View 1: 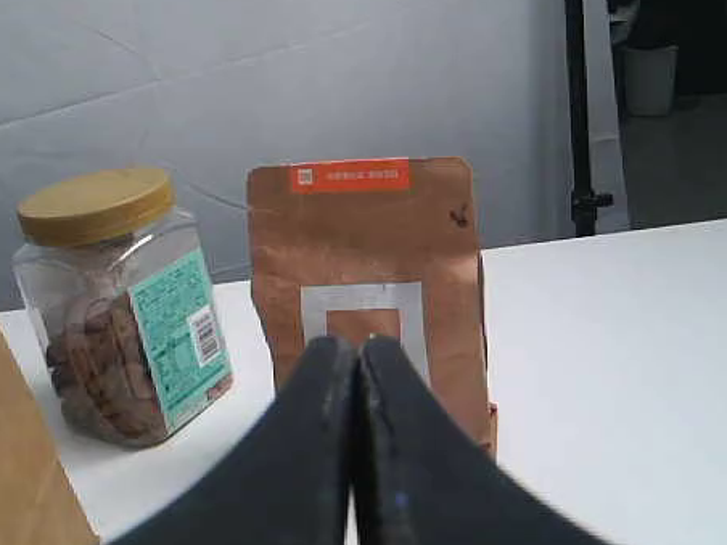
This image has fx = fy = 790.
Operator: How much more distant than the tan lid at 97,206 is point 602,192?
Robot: 481 mm.
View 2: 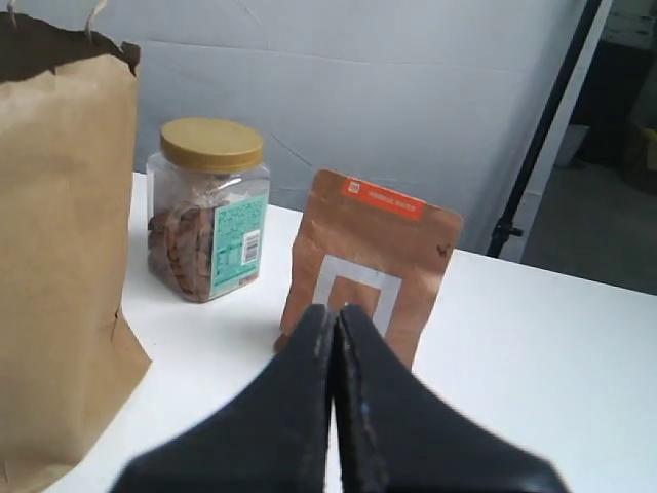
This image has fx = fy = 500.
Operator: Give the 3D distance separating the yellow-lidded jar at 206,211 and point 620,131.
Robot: 3737 mm.
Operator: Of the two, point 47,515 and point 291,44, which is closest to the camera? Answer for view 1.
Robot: Point 47,515.
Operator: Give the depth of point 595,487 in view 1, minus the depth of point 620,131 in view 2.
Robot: -3054 mm.
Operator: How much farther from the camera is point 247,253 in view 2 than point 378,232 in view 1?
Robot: 108 mm.
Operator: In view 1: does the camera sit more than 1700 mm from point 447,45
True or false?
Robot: False.
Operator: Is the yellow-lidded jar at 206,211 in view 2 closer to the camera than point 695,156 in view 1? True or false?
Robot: True.
